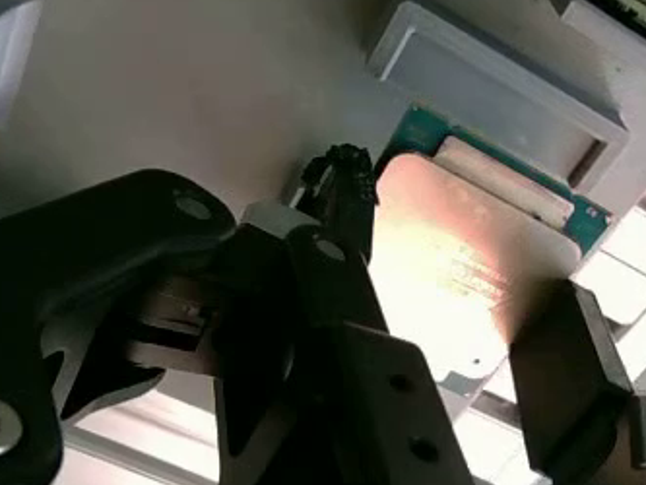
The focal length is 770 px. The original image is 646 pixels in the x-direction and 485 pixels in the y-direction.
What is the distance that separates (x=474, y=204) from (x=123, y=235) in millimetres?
69

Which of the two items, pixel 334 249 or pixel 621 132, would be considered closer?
pixel 334 249

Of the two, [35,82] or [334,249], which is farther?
[35,82]

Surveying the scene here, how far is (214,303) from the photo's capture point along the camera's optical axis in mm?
111

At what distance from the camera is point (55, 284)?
89 mm

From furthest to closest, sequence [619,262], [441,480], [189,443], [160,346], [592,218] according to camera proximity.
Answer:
1. [189,443]
2. [619,262]
3. [592,218]
4. [160,346]
5. [441,480]

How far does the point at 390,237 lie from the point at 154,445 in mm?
141

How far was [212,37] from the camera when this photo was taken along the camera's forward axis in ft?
0.579

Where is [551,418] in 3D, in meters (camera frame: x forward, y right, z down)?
(0.134, 0.041, 0.032)

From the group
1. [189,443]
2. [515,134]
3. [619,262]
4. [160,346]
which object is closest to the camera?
[160,346]

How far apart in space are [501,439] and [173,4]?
15.6cm

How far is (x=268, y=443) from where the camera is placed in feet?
0.321

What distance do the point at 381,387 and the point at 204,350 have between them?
0.035 metres

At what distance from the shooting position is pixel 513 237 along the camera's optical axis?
0.147 meters

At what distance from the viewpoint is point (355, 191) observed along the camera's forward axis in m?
0.138

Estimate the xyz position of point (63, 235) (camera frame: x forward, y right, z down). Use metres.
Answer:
(0.097, -0.031, -0.001)

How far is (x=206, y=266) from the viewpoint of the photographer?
0.111m

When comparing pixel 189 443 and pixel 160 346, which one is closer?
pixel 160 346

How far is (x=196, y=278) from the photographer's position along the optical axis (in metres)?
0.109

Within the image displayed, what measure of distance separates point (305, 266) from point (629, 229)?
11.9 centimetres

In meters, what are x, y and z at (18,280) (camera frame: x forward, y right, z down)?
(0.088, -0.033, 0.004)

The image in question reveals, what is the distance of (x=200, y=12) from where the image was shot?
0.570ft

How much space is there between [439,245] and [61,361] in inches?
3.04
